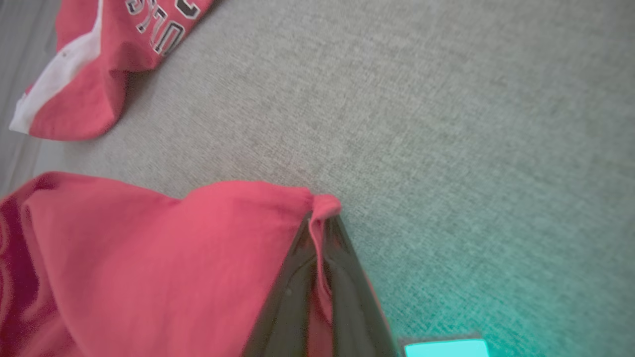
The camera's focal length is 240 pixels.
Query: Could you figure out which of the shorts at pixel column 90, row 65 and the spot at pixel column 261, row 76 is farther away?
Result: The shorts at pixel column 90, row 65.
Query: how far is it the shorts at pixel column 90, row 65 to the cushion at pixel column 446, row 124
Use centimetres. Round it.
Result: 24 centimetres.
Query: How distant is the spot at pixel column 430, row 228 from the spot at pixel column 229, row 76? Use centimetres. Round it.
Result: 13 centimetres.
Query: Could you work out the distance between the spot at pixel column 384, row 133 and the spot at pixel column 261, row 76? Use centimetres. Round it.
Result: 8 centimetres.
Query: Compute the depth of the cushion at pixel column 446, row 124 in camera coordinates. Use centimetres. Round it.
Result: 9 centimetres.
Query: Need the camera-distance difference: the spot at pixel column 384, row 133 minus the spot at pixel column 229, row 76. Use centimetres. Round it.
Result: -4 centimetres.
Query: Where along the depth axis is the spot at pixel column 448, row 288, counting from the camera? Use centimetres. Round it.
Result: 8 centimetres.
